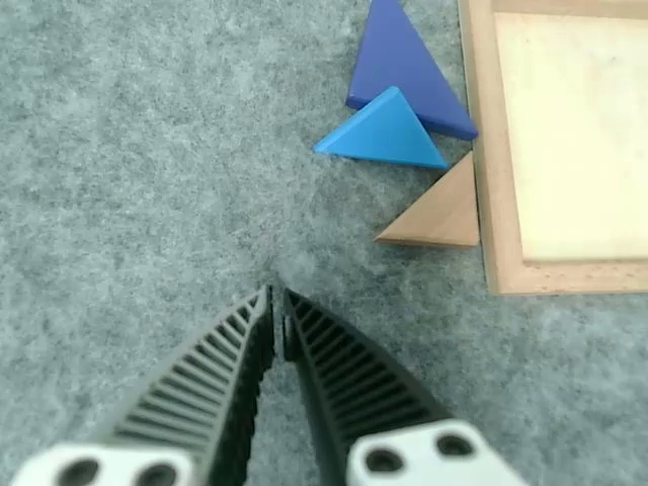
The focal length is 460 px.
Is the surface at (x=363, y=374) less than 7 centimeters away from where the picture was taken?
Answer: no
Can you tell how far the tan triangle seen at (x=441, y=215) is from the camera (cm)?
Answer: 15.4 centimeters
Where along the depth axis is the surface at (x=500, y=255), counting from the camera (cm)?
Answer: 15.1 centimeters
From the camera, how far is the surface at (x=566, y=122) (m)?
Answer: 0.165 meters
